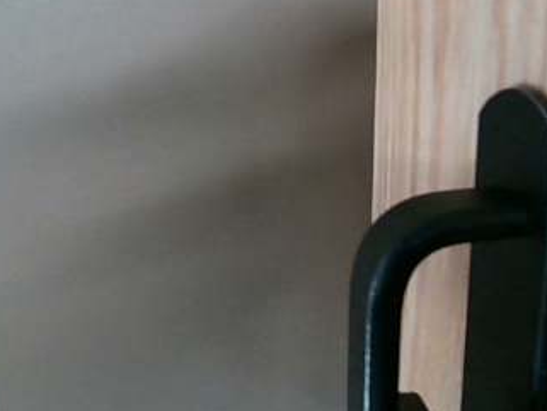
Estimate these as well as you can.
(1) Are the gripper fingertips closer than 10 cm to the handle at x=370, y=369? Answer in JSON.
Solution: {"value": true}
